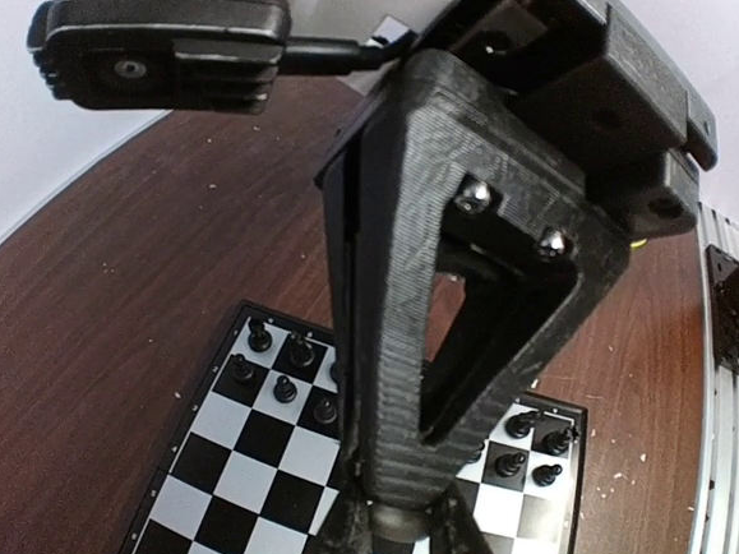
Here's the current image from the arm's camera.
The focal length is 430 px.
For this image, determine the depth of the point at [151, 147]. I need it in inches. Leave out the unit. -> 17.9
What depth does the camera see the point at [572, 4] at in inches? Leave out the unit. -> 2.2
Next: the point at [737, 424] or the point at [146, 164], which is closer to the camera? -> point at [737, 424]
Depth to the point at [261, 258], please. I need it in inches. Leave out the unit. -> 14.6
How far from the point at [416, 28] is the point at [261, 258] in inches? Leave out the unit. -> 12.2
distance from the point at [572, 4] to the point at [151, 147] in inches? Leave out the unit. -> 20.0
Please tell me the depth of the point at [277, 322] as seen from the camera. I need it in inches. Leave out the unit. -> 12.4
